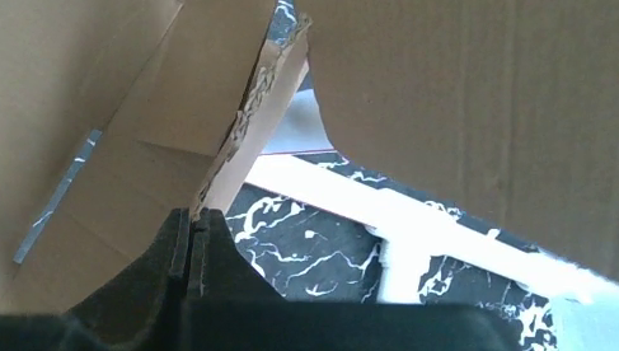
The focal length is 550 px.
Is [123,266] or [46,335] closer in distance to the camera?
[46,335]

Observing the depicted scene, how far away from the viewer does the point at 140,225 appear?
7.43 inches

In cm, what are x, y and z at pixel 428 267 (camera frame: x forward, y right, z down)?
(41.1, 8.3, 6.5)

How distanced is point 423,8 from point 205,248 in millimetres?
75

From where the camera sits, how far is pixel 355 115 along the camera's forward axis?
0.160 metres

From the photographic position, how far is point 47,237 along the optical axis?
0.215m

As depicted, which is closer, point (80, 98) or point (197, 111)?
point (197, 111)

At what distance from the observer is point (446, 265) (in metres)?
0.469

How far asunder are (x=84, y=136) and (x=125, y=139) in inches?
0.81

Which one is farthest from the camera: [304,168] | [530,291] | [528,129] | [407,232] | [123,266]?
[530,291]

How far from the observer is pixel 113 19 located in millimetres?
221

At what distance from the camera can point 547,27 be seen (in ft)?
0.371

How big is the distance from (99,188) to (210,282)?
0.137 m

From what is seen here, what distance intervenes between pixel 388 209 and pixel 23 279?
9.73 inches

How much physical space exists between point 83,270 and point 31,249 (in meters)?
0.038

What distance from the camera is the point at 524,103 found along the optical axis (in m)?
0.121

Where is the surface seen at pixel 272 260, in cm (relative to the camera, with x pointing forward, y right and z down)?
(36.1, -2.5, 5.5)

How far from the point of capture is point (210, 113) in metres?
0.183

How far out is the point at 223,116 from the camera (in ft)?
0.580

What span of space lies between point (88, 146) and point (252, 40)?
9.0 centimetres

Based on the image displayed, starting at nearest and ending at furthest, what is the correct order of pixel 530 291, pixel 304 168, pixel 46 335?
pixel 46 335, pixel 304 168, pixel 530 291

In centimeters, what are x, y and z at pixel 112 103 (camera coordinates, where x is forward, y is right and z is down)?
(22.5, -8.4, -3.1)

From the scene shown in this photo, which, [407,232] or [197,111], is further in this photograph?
[407,232]
